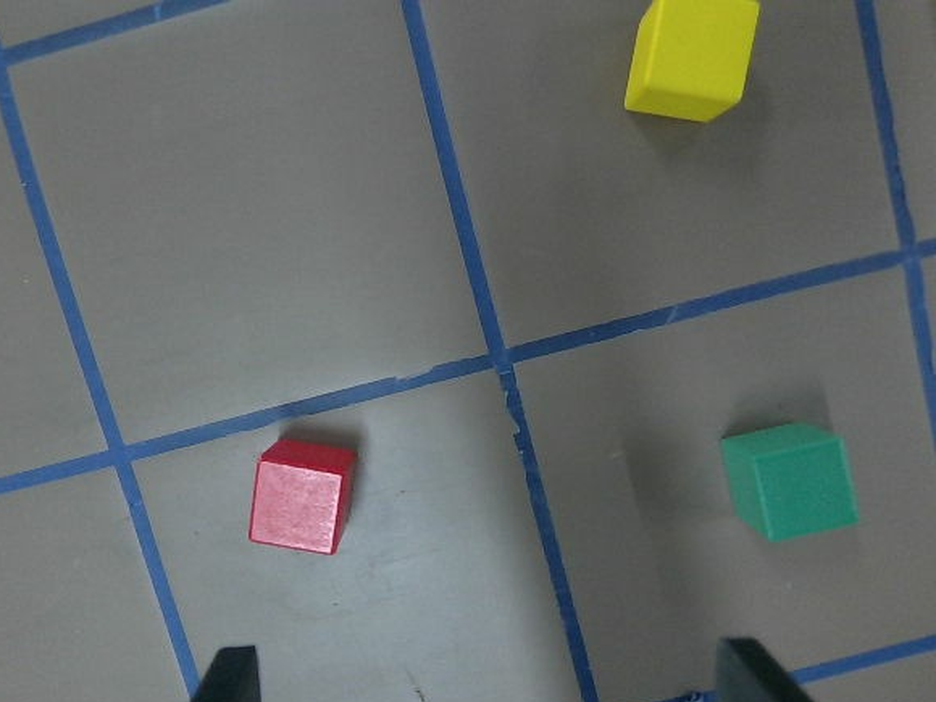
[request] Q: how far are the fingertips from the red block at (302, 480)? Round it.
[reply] 25 cm
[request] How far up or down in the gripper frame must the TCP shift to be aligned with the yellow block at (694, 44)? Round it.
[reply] 20 cm up
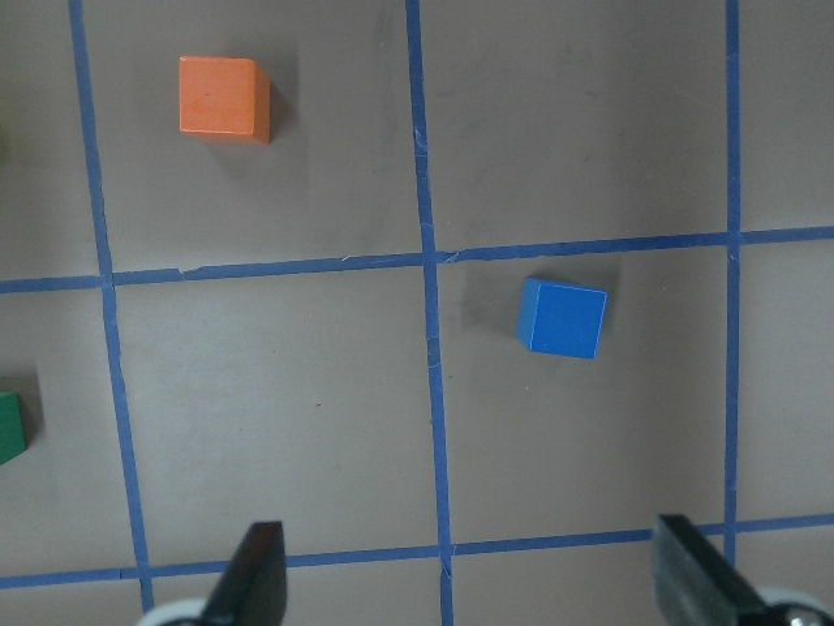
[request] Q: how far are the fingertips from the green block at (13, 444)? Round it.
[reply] 44 cm
